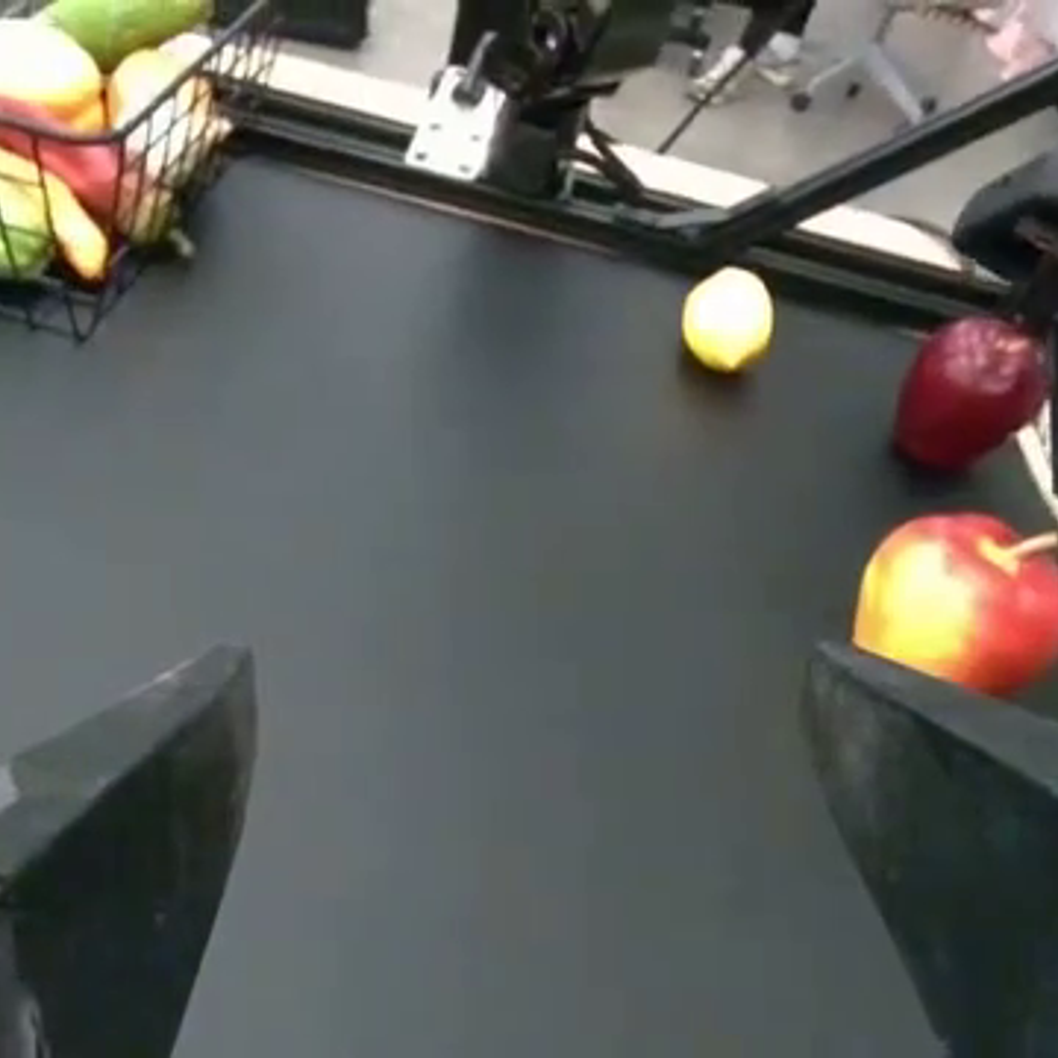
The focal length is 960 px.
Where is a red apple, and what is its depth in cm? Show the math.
Pixel: (974, 392)
Edge pixels: (938, 470), (1006, 320)
Span in pixels = √((1006 - 938)² + (470 - 320)²) = 165 px
Real span ≈ 8.7 cm
Depth = focal length × real span / span in pixels = 960 × 8.7 / 165 = 50.6 cm
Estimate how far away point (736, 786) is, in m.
0.377
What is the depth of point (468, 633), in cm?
40.5
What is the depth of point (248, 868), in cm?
31.8
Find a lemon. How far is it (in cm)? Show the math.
Pixel: (724, 307)
Edge pixels: (727, 268), (727, 371)
Span in pixels = 371 - 268 = 103 px
Real span ≈ 6.4 cm
Depth = focal length × real span / span in pixels = 960 × 6.4 / 103 = 59.7 cm
